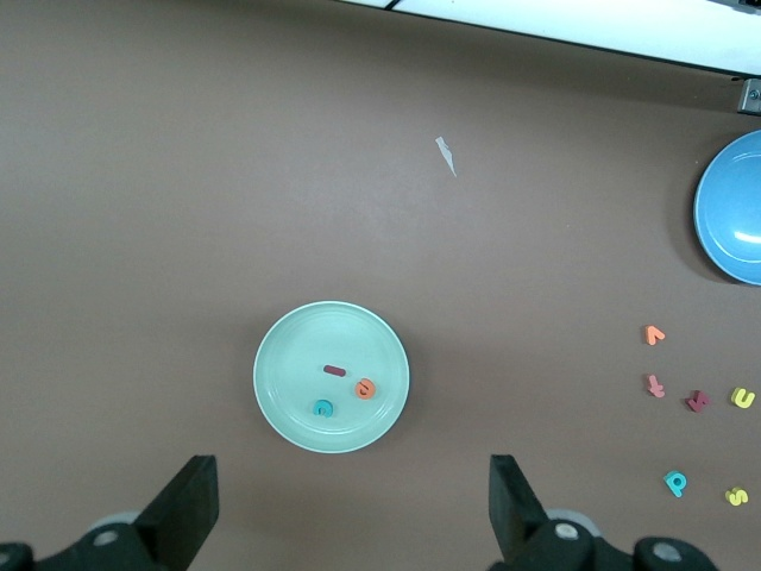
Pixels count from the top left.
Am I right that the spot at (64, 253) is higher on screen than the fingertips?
Yes.
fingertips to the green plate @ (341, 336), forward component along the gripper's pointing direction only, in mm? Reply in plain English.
Still 433 mm.
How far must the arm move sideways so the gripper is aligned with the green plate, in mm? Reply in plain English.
From here, 45 mm left.
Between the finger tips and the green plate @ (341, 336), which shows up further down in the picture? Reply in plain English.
The finger tips are further down in the picture.
